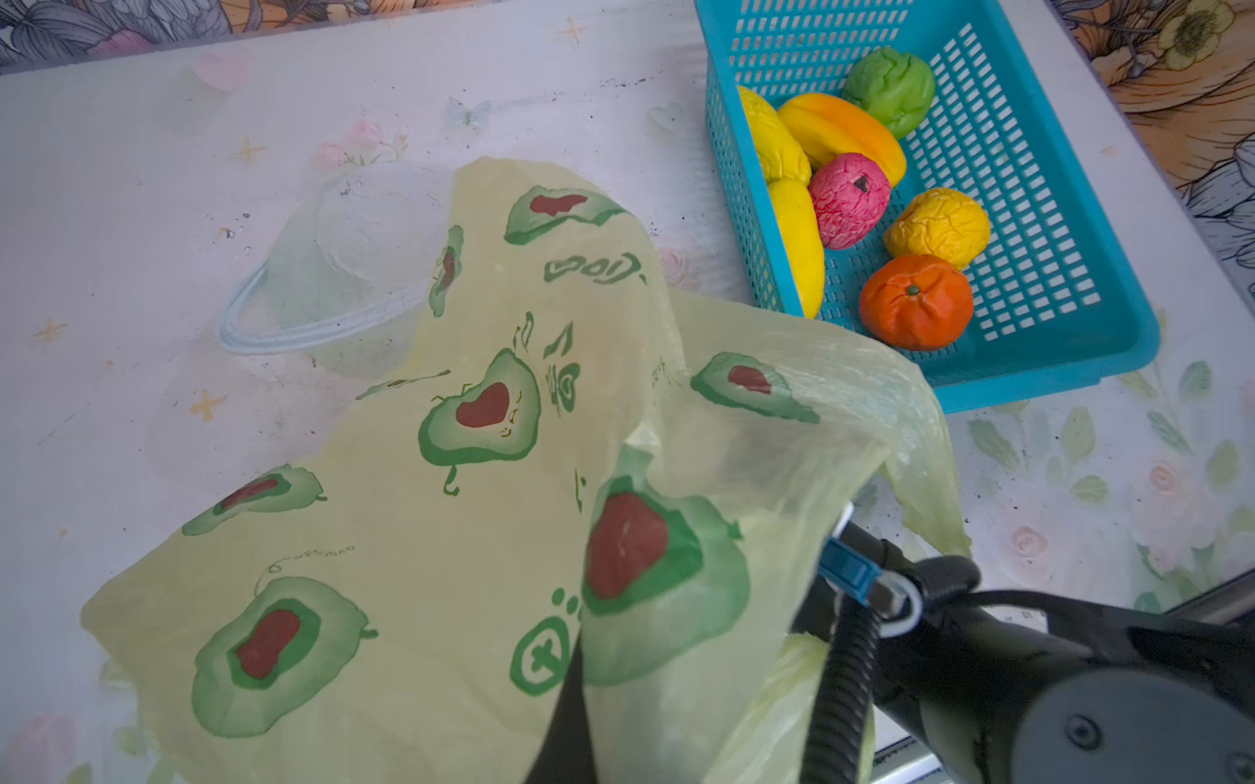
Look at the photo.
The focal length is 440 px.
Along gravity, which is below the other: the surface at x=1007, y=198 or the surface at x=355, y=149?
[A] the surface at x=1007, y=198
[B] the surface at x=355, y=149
B
